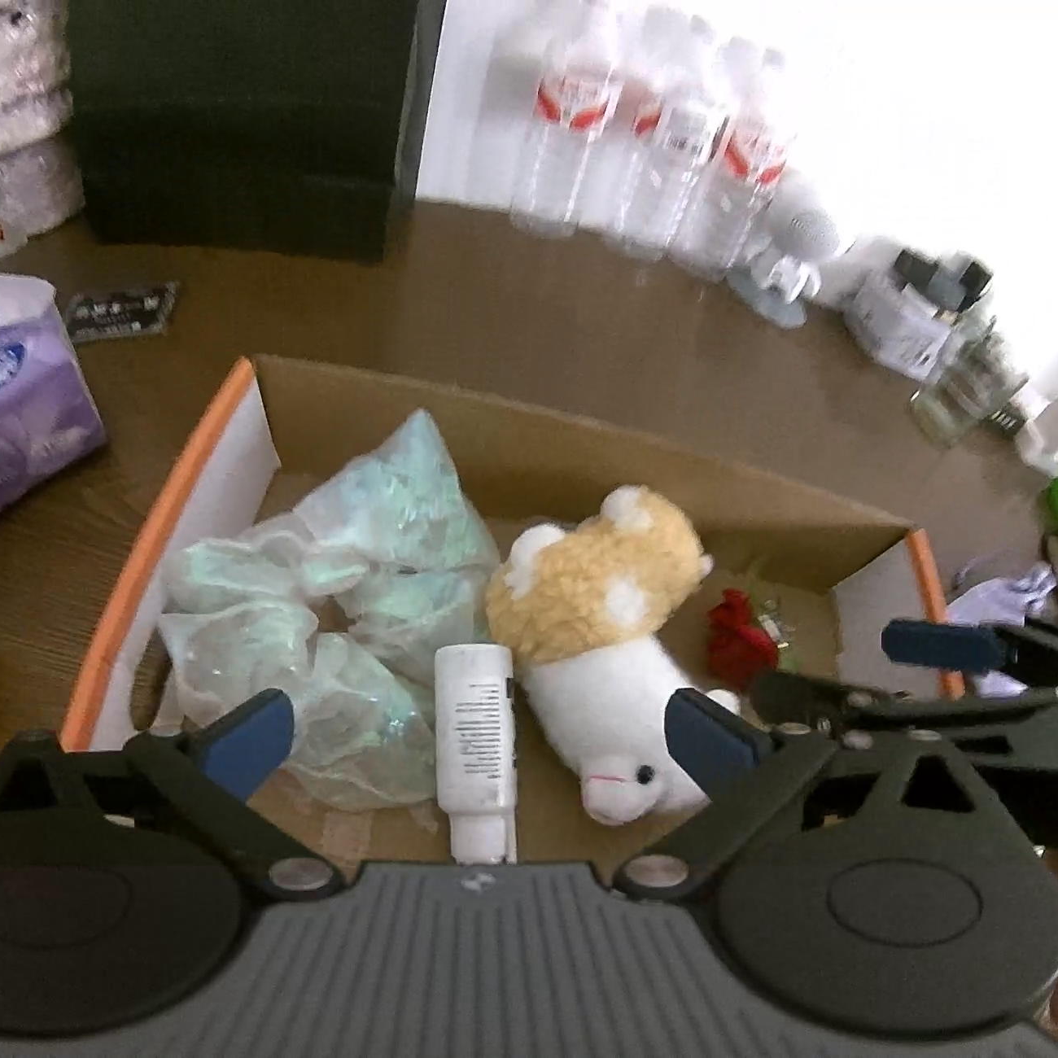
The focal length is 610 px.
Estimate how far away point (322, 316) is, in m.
0.361
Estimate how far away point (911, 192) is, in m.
0.395
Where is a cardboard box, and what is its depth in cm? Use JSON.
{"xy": [357, 404], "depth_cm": 24.9}
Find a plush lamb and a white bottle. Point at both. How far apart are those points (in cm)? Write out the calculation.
Plush lamb: pixel (601, 644), depth ≈ 21.0 cm
White bottle: pixel (476, 749), depth ≈ 20.3 cm
Difference in the image plane ≈ 5.7 cm
Depth difference = 21.0 − 20.3 = 0.7 cm
Straight-line distance = √(difference in the image plane² + depth difference²) = √(5.7² + 0.7²) = 5.7 cm
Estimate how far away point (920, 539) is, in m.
0.252
